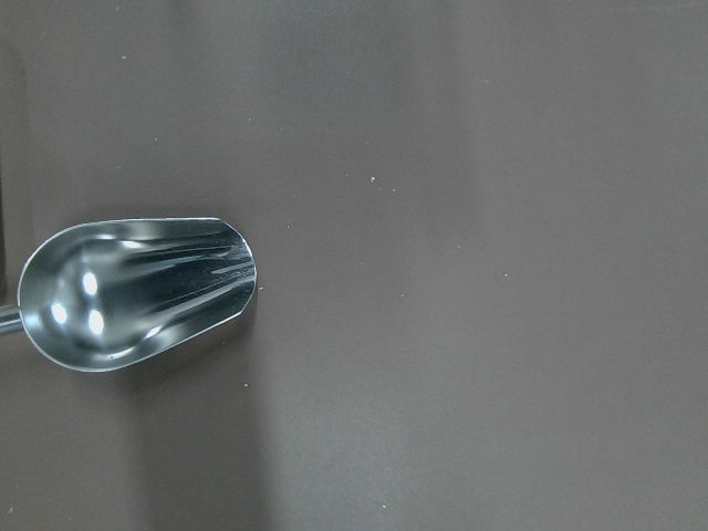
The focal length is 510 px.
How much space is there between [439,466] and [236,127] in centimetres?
29.0

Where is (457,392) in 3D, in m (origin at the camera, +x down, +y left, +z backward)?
(0.094, -0.075, -0.376)

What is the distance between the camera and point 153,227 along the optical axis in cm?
34.9

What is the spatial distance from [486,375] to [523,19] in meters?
0.264

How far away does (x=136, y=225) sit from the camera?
345 mm

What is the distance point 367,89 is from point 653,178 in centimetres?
22.1

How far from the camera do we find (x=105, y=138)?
1.223 feet

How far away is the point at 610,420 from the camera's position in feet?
1.238

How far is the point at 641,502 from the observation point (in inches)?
14.85

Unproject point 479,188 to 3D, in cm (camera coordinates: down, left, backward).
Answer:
(-5.5, -9.1, -37.7)

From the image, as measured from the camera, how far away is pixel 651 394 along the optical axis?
0.378 meters

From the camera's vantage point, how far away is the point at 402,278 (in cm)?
37.6

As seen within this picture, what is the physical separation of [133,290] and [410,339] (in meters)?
0.199

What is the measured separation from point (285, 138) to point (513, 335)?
0.221 metres

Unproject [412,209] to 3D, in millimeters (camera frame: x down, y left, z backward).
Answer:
(-40, -42, -376)

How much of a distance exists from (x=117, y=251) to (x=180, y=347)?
8.2cm

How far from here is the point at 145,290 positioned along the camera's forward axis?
0.354m

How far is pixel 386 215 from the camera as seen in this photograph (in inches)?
14.79
